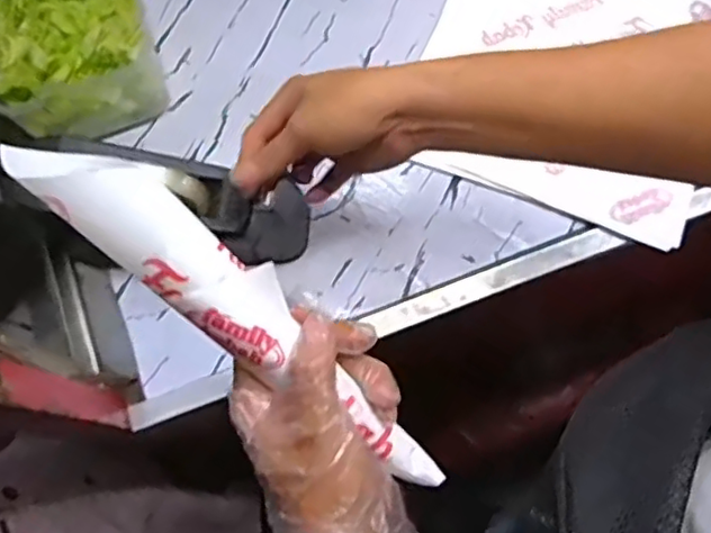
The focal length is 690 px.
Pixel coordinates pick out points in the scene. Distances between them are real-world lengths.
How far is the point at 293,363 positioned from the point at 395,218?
0.26 meters

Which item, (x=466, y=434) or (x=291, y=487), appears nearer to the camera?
(x=291, y=487)

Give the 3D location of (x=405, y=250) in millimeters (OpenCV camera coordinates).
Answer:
(41, -14, 568)

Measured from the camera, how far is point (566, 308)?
945mm

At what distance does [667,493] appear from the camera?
0.36m

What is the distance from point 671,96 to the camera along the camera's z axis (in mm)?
357

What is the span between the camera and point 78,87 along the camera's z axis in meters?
0.55

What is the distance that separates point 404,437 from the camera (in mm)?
387

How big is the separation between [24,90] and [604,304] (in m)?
0.73

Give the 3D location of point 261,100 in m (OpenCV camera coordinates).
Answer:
(-0.085, -0.150, 0.617)

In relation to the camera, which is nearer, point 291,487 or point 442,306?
point 291,487

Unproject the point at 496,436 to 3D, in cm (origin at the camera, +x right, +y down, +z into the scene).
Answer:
(20.6, 24.8, 102.1)

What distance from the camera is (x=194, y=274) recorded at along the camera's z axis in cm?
33.7

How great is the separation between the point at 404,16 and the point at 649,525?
474mm

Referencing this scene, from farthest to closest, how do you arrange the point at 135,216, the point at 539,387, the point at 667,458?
the point at 539,387, the point at 667,458, the point at 135,216

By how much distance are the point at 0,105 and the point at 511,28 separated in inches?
17.25

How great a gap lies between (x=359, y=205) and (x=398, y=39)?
0.17 metres

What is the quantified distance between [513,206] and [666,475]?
0.27 m

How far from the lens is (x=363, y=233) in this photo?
0.57 m

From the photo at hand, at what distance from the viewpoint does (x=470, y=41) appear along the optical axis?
61.9cm

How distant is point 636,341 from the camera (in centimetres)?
93.1

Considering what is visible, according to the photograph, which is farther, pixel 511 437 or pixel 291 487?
pixel 511 437

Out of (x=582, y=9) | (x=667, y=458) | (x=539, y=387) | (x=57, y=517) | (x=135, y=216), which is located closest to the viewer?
(x=135, y=216)
